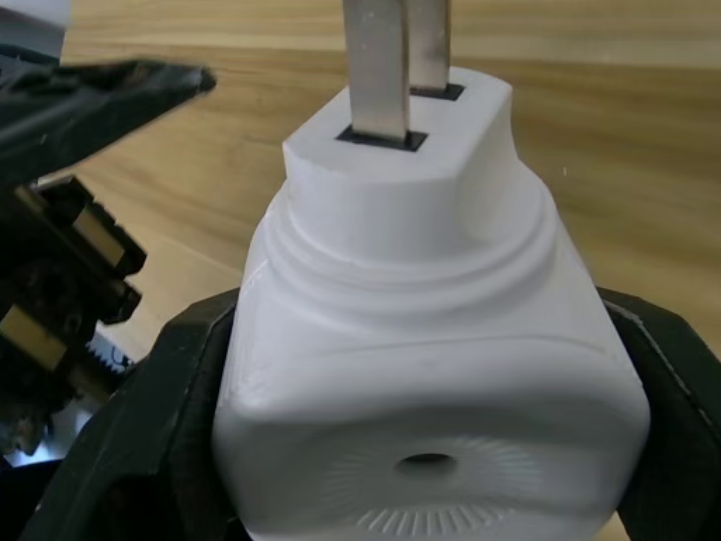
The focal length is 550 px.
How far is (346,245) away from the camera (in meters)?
0.064

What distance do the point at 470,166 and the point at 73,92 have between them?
7.8 cm

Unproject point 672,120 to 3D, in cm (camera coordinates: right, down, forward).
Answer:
(10.7, -5.1, 18.4)

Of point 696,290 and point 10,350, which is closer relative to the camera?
point 10,350

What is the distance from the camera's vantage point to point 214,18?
349 mm

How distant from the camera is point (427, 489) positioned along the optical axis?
75 mm

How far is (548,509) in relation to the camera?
0.077m

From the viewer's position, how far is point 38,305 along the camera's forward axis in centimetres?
14.3

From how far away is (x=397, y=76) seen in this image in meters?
0.062

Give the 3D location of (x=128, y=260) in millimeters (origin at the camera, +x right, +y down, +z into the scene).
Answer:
(-72, -3, 170)

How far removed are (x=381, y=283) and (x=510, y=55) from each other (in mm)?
192

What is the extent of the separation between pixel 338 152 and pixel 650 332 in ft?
0.157

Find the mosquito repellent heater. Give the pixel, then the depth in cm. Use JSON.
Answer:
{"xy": [420, 346], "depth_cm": 6.2}

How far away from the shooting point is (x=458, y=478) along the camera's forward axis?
0.073 m

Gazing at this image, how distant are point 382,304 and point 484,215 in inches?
0.65

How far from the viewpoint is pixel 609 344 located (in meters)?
0.066

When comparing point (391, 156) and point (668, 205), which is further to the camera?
point (668, 205)

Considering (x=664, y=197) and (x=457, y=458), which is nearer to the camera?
(x=457, y=458)
